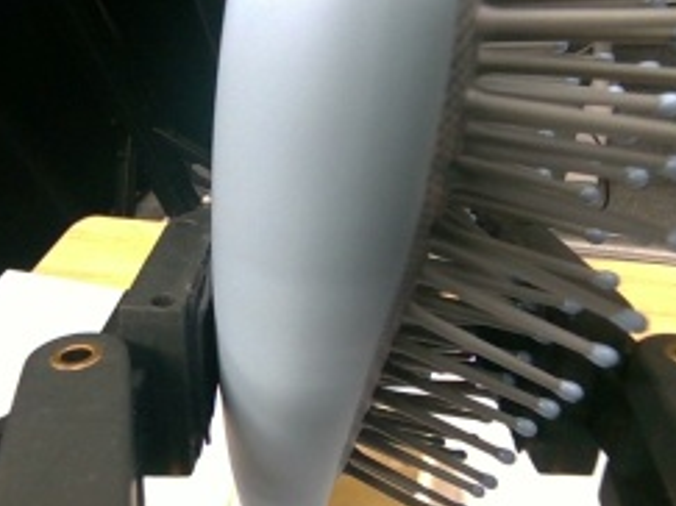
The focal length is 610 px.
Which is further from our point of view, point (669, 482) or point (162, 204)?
point (162, 204)

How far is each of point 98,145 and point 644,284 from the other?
148.5 centimetres

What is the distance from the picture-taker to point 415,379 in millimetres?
89

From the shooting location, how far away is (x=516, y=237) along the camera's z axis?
0.261 ft

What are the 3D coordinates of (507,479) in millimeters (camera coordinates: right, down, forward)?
(86, 115, 314)

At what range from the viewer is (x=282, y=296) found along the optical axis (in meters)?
0.063

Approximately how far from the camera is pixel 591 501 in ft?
0.976

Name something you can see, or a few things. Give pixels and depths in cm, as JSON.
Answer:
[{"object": "hairbrush", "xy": [324, 223], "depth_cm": 5.8}]

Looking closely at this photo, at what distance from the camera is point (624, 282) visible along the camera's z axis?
0.401 metres

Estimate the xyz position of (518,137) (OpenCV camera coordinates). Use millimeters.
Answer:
(20, -13, 69)

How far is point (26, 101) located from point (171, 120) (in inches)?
14.38

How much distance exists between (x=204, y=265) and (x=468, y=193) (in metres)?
0.040

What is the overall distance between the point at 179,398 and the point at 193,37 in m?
1.442

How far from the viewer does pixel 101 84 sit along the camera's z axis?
4.767 ft

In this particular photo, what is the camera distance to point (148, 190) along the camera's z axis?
166.9 cm

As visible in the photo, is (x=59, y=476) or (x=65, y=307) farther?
(x=65, y=307)

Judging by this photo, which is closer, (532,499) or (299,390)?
(299,390)

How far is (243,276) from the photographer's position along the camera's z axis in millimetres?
65
